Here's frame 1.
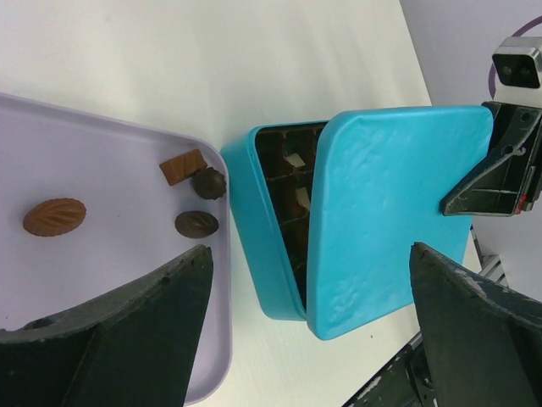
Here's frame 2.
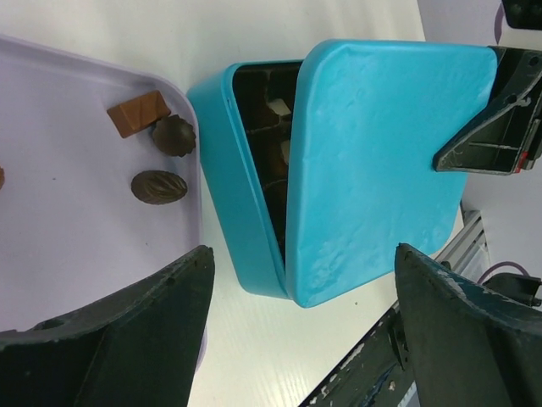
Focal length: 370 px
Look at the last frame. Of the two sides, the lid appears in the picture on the right.
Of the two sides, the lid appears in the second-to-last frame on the right.
